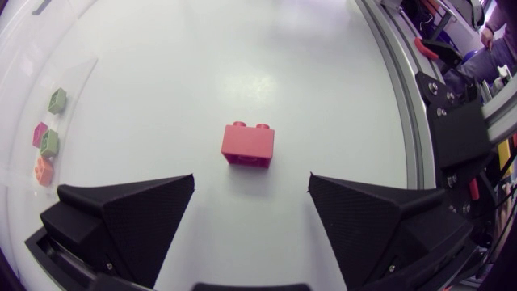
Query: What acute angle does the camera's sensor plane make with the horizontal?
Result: About 17 degrees.
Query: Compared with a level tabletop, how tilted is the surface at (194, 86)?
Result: About 0 degrees.
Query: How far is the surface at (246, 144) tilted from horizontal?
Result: About 0 degrees.
